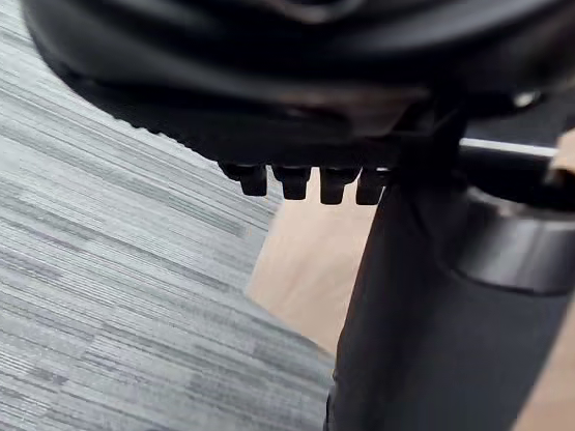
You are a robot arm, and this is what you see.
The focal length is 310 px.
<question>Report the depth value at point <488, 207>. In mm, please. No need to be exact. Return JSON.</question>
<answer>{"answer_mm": 39}</answer>
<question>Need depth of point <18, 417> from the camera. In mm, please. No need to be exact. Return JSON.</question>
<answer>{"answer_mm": 411}</answer>
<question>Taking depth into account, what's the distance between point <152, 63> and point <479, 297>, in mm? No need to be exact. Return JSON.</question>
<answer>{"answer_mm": 56}</answer>
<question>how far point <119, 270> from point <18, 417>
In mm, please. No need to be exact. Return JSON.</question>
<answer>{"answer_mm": 226}</answer>
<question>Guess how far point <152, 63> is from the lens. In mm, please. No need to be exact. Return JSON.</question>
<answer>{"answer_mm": 47}</answer>
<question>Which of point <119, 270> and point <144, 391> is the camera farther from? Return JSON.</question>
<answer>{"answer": "point <119, 270>"}</answer>
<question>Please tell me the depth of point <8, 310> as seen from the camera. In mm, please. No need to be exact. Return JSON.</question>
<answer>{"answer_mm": 472}</answer>
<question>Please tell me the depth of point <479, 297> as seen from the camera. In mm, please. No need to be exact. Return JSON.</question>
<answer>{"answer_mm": 39}</answer>
